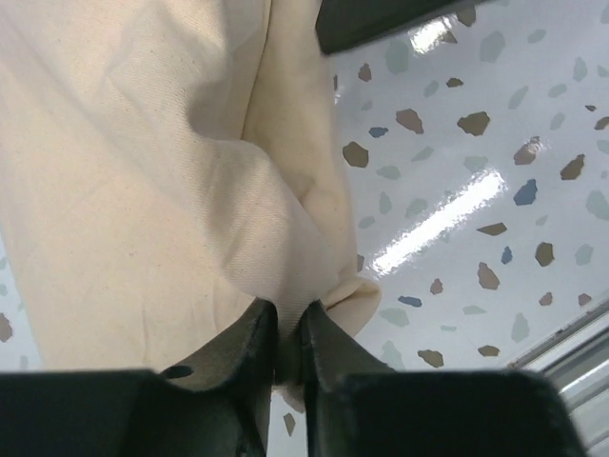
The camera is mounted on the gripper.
<question>Find the distance between the tan cloth at pixel (144, 190) and the point at (241, 215). Give it in centimetres.</question>
<answer>About 8.6 cm</answer>
<question>How far does the tan cloth at pixel (144, 190) lie from the point of view of this shot (centimetres)?</question>
<answer>About 18.2 cm</answer>
<question>Please tell me whether the point at (419, 215) or the point at (241, 215) is farther from the camera.</question>
<answer>The point at (419, 215)</answer>
